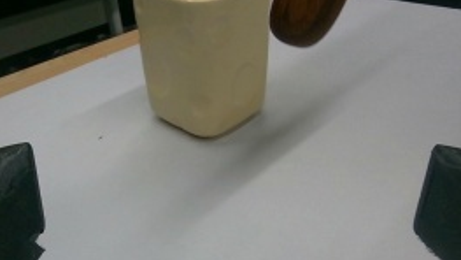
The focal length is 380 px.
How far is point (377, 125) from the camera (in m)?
0.318
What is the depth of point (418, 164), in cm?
27.7
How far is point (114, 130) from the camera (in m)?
0.333
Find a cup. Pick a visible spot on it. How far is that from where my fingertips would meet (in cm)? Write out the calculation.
Where the fingertips would meet: pixel (235, 179), depth ≈ 11.2 cm
Cup: pixel (200, 4), depth ≈ 24.0 cm
Forward = object depth − fingertip depth = 24.0 − 11.2 = 12.8 cm
Right of the fingertips ≈ -1.1 cm
Down from the fingertips ≈ -10.8 cm
Straight-line distance = √(forward² + right² + down²) = √(12.8² + (-1.1)² + (-10.8)²) = 16.8 cm
